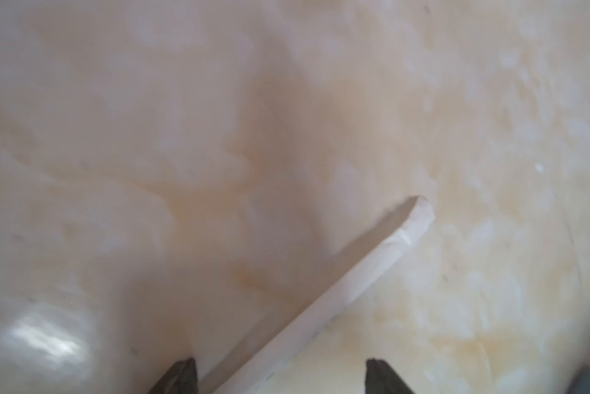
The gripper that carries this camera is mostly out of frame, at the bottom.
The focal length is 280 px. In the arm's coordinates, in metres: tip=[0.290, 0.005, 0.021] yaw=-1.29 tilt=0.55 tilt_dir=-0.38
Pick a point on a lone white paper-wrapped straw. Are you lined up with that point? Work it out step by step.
Lone white paper-wrapped straw: at (328, 311)
Spot straight below the gripper: (267, 361)
Gap right in the picture ~ 0.025 m
Gap up in the picture ~ 0.015 m
Picture right, in the arm's axes = (cos(yaw), sin(yaw)) = (cos(-1.29), sin(-1.29)) = (0.277, -0.961)
Picture up, in the arm's axes = (-sin(yaw), cos(yaw)) = (0.961, 0.277)
Move = gap right * picture right + gap up * picture up = 0.025 * (0.277, -0.961) + 0.015 * (0.961, 0.277) = (0.021, -0.020) m
Goal = tip + move = (0.290, 0.005) + (0.021, -0.020) = (0.311, -0.015) m
Length of the move = sqrt(0.021**2 + (-0.020)**2) = 0.029 m
Lined up (within 0.02 m)? 0.029 >= 0.02, so no
